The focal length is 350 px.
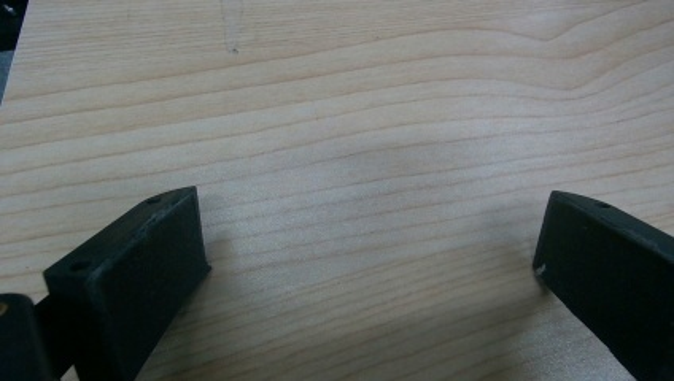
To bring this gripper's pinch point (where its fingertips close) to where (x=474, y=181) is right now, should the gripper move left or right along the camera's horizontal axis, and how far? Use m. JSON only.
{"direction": "right", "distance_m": 0.034}

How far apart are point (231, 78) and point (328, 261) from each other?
0.249ft

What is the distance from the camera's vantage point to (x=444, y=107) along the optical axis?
12.1 cm

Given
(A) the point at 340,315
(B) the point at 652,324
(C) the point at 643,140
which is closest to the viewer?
(B) the point at 652,324

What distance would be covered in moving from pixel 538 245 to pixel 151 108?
129mm

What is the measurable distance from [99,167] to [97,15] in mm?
73

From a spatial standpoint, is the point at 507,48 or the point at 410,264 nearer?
the point at 410,264

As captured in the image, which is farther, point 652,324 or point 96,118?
point 96,118

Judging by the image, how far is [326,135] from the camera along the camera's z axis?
0.379ft

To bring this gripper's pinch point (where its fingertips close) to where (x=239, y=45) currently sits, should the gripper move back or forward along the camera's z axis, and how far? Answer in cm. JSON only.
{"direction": "forward", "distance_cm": 1.9}

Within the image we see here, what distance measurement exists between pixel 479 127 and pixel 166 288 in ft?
0.343

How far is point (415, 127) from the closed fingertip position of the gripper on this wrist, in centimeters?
3.4

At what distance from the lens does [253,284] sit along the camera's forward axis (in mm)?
95

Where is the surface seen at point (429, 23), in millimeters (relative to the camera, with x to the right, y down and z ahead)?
(37, -68, 139)

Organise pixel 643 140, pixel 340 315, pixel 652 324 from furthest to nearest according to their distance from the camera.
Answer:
pixel 643 140 > pixel 340 315 > pixel 652 324

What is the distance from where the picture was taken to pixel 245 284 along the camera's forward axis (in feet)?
0.312

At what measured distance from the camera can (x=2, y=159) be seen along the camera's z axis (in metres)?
0.111

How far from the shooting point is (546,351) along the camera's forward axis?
3.48 inches

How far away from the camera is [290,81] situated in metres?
0.125

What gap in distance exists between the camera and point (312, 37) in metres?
0.135

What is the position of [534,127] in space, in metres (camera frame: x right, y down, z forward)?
(0.068, -0.022, 0.118)

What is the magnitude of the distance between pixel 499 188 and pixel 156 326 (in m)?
0.100

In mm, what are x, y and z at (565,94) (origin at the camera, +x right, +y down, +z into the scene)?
(82, -35, 124)

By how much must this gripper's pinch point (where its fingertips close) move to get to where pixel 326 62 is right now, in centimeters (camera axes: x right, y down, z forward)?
(-1.4, -5.6, 1.6)

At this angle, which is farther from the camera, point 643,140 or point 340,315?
point 643,140

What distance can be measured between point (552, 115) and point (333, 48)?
0.083m

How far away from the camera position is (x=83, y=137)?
0.114m
